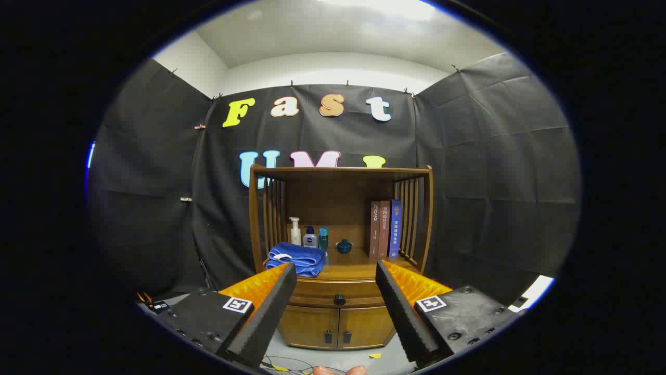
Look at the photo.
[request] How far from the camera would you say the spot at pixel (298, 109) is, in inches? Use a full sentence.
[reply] The spot at pixel (298, 109) sits 47.6 inches from the camera.
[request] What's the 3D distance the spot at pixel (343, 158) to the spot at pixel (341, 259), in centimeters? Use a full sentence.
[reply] Between the spot at pixel (343, 158) and the spot at pixel (341, 259), the distance is 79.2 centimeters.
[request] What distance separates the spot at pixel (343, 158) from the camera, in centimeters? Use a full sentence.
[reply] From the viewpoint of this photo, the spot at pixel (343, 158) is 117.5 centimeters away.
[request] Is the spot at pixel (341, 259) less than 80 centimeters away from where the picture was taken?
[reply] yes
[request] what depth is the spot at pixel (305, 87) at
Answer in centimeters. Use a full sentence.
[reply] The distance between the lens and the spot at pixel (305, 87) is 124.7 centimeters.
